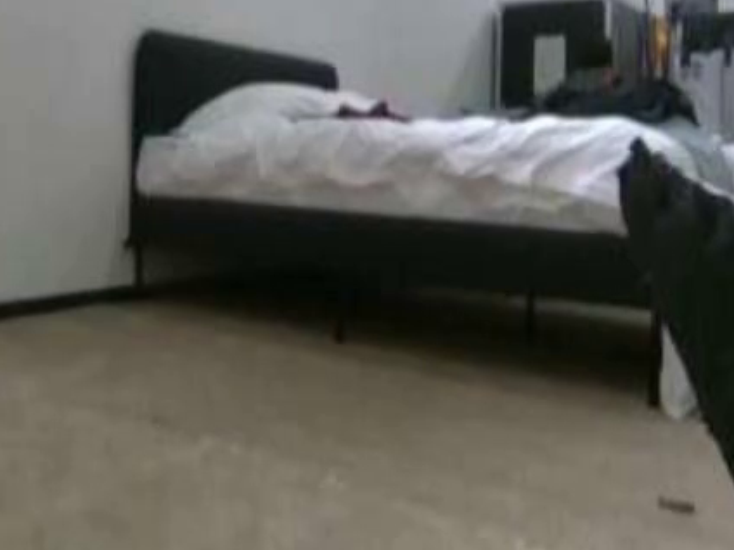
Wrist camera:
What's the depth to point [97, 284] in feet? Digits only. 10.1
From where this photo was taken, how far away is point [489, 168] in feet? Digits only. 8.2
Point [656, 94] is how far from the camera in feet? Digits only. 9.1
